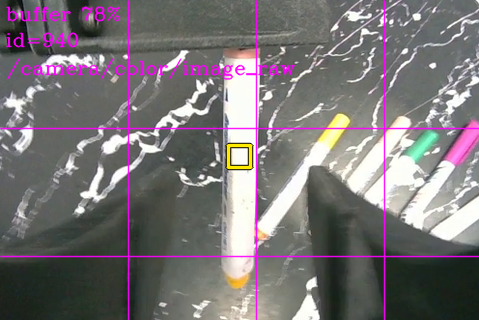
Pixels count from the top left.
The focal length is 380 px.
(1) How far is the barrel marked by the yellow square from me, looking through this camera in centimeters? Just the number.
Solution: 13.8
